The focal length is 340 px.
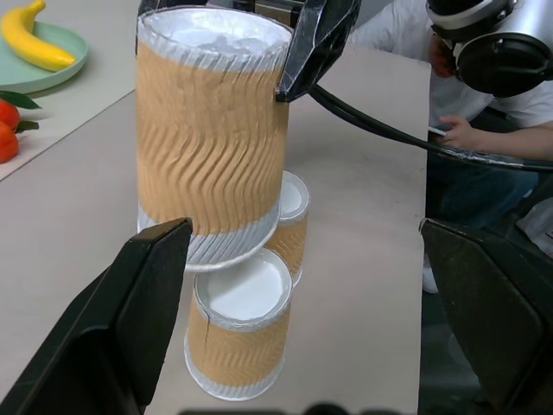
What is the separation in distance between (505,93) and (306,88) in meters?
0.242

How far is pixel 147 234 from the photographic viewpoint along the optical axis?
8.1 cm

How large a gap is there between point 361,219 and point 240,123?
0.247m

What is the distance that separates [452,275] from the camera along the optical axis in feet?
0.280

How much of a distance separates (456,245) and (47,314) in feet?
0.849

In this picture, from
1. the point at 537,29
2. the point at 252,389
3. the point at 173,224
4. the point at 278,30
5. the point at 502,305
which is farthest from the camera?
the point at 537,29

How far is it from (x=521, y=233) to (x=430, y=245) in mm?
1648

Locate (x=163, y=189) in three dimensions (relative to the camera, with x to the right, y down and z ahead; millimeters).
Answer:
(-43, -8, 131)

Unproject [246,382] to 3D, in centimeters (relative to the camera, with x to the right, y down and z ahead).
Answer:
(-1.7, 10.3, 20.2)

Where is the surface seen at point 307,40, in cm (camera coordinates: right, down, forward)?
(1.2, -6.0, 12.0)

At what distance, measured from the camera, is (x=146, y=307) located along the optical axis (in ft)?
0.223

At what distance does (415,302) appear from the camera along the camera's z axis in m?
0.279

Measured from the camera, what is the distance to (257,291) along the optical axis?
0.180m

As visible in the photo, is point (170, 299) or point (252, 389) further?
point (252, 389)

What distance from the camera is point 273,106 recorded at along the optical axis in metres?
0.122

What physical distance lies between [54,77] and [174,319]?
437mm

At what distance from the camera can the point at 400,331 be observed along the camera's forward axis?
258 mm

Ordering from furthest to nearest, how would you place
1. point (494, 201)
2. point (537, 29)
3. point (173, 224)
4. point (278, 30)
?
point (494, 201)
point (537, 29)
point (278, 30)
point (173, 224)

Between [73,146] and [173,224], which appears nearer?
[173,224]

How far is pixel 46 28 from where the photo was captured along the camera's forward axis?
487 mm

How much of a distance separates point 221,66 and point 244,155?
3.2 cm

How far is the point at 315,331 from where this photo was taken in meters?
0.250

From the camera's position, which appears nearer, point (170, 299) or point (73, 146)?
point (170, 299)
